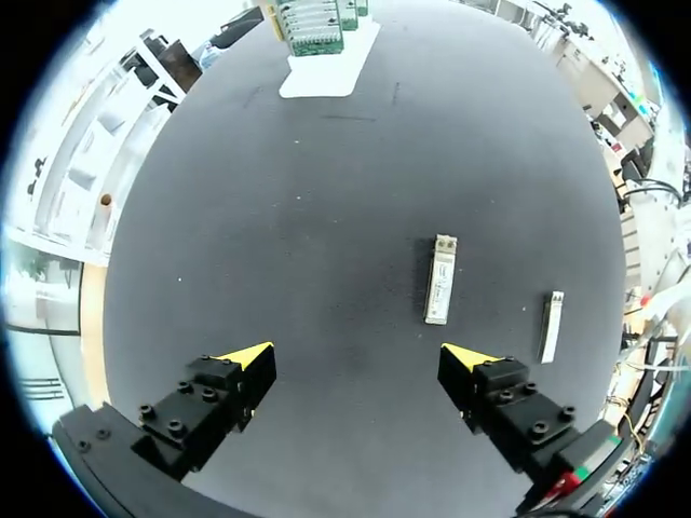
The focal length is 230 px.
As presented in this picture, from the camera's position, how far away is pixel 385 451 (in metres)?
0.123

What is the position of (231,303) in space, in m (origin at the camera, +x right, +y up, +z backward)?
(-0.094, -0.030, -0.151)

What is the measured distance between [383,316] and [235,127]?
23.4 centimetres

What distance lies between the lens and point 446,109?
0.170 m

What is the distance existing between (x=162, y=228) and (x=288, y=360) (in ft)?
0.623

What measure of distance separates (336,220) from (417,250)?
2.34 inches

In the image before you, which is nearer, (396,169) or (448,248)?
(448,248)

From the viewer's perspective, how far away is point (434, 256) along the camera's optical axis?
0.457 feet

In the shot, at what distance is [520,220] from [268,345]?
19.7cm

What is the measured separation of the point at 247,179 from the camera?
16.9 cm

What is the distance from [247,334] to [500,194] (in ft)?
0.732

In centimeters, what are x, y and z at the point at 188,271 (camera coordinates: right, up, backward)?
(-14.7, -0.6, -15.9)

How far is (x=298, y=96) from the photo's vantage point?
0.184 meters

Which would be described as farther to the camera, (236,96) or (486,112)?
(236,96)

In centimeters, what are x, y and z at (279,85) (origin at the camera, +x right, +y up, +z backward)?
(-8.9, 20.7, -19.2)

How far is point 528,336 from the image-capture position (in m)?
0.130

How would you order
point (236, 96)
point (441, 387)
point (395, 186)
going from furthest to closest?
point (236, 96) → point (395, 186) → point (441, 387)

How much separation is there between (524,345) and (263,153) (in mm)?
267

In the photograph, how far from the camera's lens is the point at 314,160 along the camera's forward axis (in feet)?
0.548

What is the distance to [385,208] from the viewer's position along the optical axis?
0.156 meters

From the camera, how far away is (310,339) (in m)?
0.143

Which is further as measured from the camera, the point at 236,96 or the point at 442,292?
the point at 236,96

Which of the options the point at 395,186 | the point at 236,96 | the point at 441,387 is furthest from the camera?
the point at 236,96
